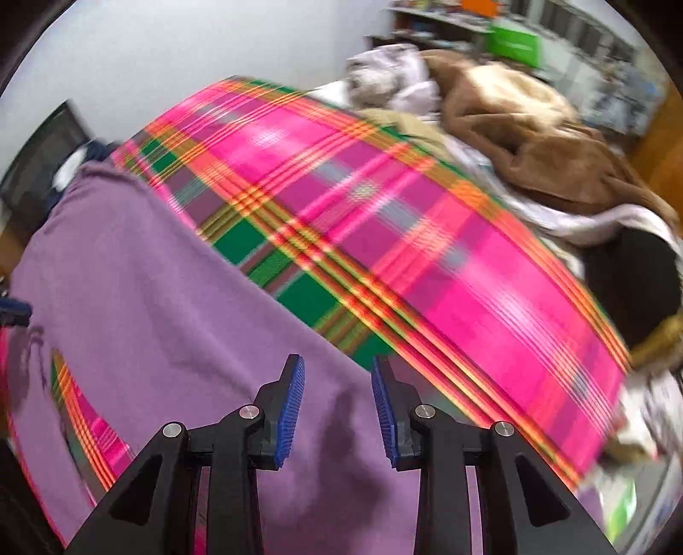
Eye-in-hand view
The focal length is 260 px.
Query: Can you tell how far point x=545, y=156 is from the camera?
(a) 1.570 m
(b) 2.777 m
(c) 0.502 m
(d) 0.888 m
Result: (c)
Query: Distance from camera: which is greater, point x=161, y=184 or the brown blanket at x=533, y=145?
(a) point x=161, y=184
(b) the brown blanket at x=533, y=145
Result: (b)
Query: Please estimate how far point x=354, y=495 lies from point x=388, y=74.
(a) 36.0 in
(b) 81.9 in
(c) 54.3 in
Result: (a)
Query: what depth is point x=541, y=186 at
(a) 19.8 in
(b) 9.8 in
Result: (a)
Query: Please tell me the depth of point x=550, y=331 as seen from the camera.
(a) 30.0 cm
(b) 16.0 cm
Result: (b)
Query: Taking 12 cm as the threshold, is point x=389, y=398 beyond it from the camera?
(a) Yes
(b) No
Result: (b)
